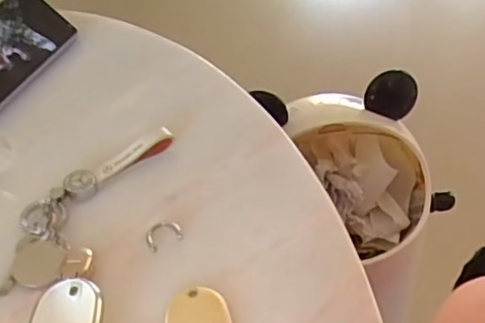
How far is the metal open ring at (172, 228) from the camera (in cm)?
40.7
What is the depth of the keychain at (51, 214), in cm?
43.2
